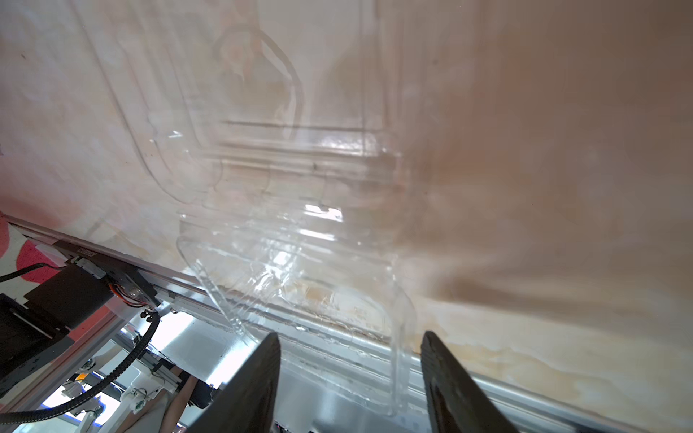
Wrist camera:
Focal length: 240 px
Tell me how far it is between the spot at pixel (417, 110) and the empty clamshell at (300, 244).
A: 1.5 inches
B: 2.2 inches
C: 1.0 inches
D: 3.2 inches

D

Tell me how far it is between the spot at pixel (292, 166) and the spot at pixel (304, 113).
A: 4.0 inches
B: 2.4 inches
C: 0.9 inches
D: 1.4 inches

C

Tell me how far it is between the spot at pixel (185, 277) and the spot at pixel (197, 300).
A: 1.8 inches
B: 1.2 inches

A

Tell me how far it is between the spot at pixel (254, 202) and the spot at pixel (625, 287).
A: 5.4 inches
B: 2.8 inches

A

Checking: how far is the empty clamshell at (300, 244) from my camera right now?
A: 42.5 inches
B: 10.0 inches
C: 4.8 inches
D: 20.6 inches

C

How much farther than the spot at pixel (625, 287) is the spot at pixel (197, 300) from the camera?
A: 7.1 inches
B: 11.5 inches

A

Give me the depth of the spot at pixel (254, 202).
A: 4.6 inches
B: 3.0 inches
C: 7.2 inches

A

